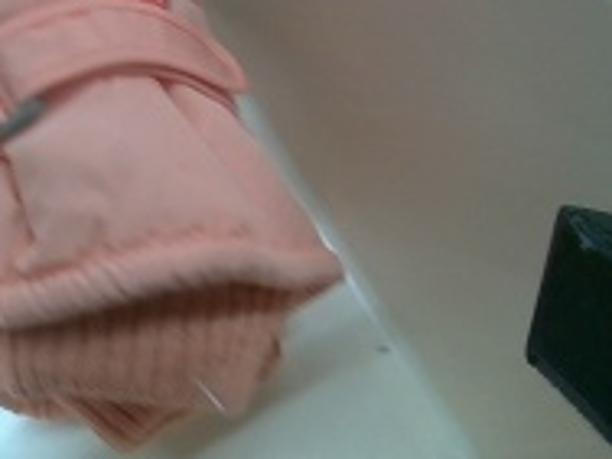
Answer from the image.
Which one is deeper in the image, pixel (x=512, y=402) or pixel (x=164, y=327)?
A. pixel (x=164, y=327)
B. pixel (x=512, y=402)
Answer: B. pixel (x=512, y=402)
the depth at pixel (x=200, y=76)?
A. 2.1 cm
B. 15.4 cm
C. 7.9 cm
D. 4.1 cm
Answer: B. 15.4 cm
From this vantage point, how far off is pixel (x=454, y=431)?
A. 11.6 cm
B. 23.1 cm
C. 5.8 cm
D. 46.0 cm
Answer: B. 23.1 cm
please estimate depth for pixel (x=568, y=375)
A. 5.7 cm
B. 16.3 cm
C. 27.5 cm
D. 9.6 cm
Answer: D. 9.6 cm
